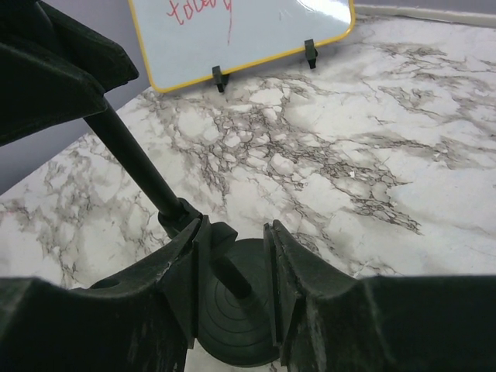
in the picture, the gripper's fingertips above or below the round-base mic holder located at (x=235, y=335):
above
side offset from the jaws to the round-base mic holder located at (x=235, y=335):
left 0.3 in
